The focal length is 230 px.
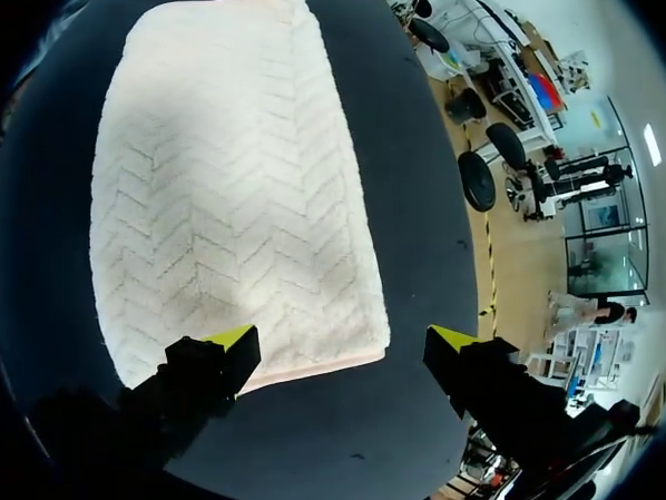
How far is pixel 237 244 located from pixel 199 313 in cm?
5.3

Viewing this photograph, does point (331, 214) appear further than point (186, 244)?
Yes

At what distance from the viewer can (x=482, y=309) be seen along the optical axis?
1.39m

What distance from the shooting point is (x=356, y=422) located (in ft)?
0.58

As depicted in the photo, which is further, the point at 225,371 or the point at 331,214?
the point at 331,214

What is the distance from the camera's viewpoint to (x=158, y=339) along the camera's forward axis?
0.385 feet

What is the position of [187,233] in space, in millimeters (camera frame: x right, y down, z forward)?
(-96, -11, 134)

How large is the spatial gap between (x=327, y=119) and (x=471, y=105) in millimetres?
1739

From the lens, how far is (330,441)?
164 millimetres

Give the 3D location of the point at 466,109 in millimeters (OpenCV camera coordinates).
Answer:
(954, -1030, 1281)

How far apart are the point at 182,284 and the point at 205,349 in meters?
0.08

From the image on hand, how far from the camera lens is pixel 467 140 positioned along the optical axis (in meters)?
1.48

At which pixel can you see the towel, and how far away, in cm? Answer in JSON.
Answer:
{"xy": [234, 197], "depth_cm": 14.8}

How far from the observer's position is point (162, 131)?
4.98 inches

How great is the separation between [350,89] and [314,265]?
0.18 m

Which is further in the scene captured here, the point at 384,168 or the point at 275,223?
the point at 384,168

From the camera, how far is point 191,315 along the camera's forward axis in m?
0.13

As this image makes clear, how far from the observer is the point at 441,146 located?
0.817 feet
